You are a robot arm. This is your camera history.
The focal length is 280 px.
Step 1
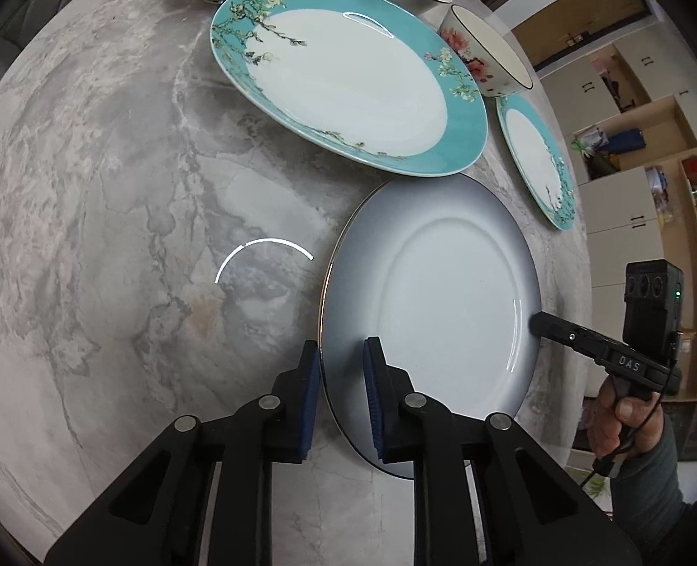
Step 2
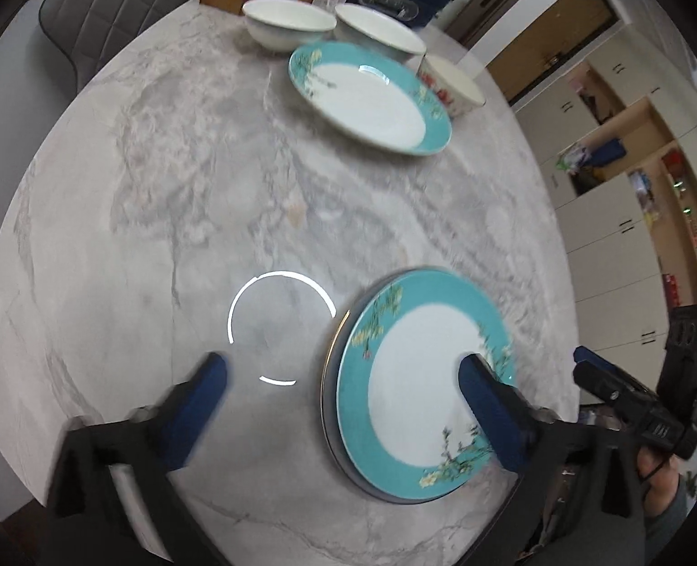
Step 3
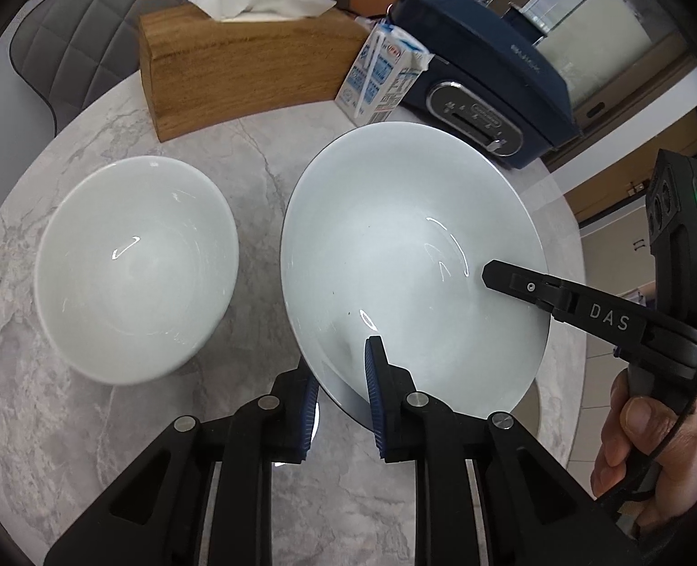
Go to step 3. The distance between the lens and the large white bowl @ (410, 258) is 7 inches.
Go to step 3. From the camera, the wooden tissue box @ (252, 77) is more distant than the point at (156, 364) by 3 inches.
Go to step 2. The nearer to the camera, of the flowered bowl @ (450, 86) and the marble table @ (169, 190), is the marble table.
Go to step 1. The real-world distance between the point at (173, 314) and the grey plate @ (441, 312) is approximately 6 inches.
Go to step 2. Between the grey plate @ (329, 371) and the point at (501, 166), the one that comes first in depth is the grey plate @ (329, 371).
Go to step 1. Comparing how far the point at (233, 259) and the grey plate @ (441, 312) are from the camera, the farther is the grey plate @ (441, 312).
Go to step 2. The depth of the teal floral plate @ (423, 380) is 9 inches.
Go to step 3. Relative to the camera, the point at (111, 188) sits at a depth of 4 inches.
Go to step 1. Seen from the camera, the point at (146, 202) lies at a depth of 4 inches.
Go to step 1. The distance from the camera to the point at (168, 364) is 4 inches.
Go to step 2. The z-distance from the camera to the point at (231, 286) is 7 inches.
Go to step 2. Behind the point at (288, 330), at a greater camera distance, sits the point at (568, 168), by 66 inches.
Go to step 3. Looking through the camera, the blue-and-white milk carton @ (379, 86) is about 8 inches away.
